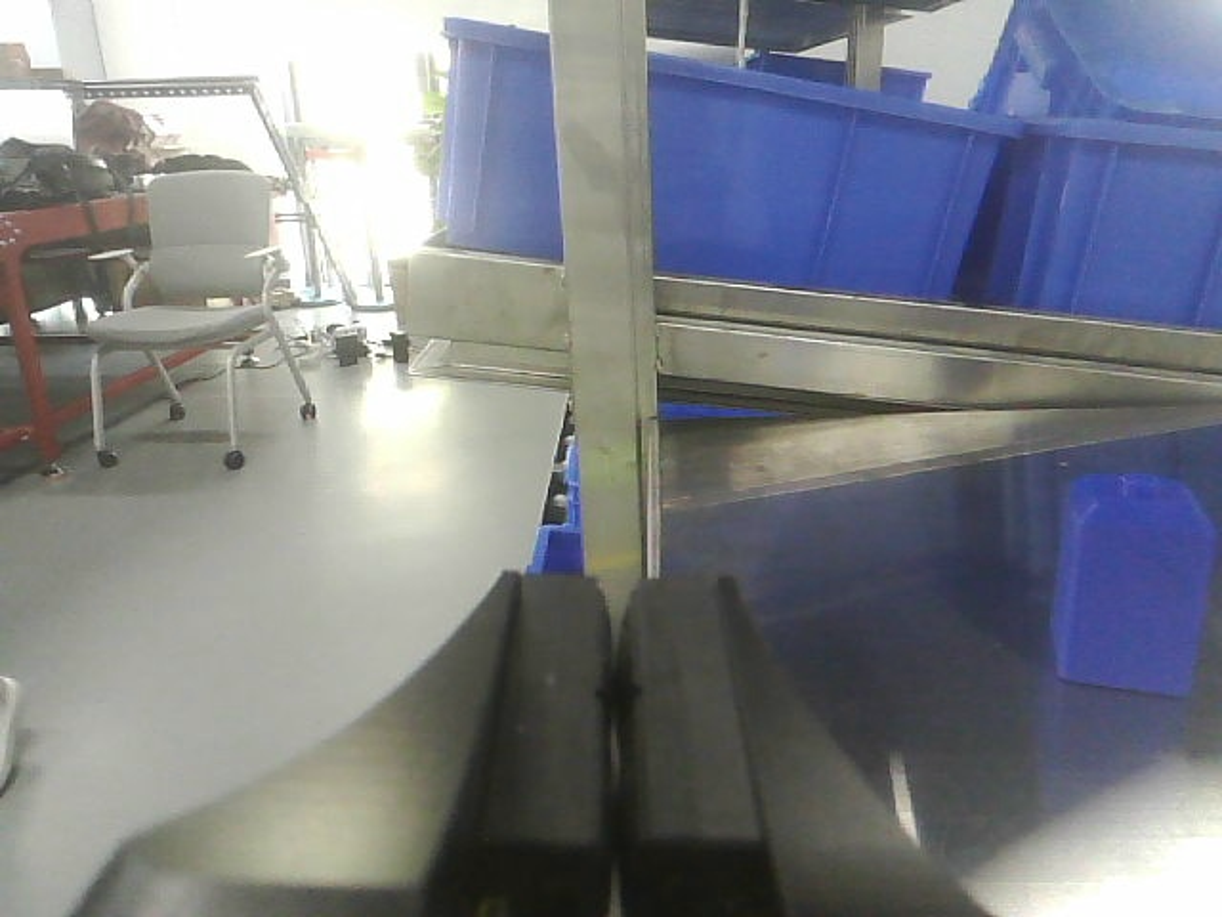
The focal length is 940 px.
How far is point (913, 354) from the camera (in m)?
0.705
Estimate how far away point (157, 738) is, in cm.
152.1
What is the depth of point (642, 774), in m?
0.079
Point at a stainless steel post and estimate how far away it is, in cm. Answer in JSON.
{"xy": [596, 33], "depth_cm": 60.2}
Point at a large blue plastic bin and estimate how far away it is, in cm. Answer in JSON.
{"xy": [1110, 230], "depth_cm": 74.0}
